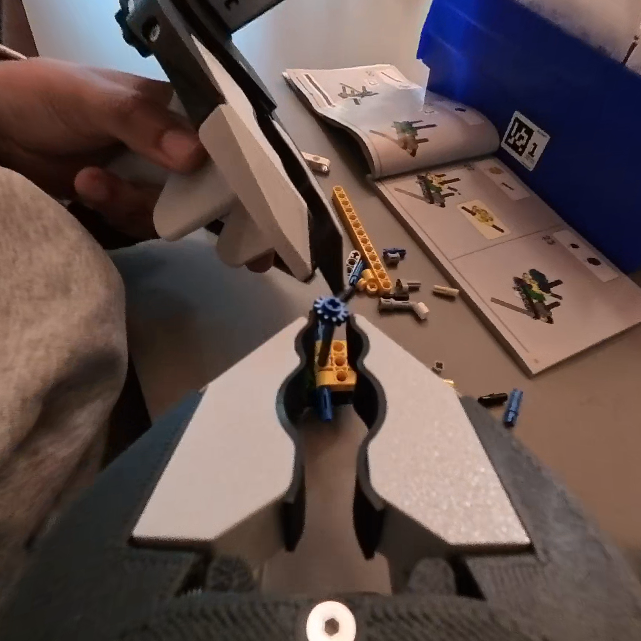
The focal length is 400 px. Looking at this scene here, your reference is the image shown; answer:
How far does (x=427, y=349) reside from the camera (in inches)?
9.28

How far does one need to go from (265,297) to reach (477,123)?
0.823ft

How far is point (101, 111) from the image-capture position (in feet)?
0.56

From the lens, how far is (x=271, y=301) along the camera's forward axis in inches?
9.69

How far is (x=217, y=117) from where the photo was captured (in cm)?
14.5

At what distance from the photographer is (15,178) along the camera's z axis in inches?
7.25

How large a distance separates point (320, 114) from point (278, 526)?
371 mm

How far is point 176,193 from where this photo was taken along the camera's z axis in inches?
6.70

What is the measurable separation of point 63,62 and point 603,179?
0.33m

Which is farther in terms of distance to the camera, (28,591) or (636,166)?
(636,166)

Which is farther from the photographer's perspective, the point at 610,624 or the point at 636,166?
the point at 636,166

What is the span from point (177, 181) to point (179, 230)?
0.86 inches

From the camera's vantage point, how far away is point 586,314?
26.0 centimetres

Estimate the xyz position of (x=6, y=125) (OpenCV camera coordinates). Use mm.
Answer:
(-138, -85, 191)

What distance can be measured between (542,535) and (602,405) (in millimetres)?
207

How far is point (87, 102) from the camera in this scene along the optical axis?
0.17 m

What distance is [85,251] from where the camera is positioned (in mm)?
191

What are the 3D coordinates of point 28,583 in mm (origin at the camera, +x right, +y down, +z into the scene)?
(-42, 38, 56)

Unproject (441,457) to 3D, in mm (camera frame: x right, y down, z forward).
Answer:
(24, 27, 75)

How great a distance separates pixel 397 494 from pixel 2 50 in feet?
0.91
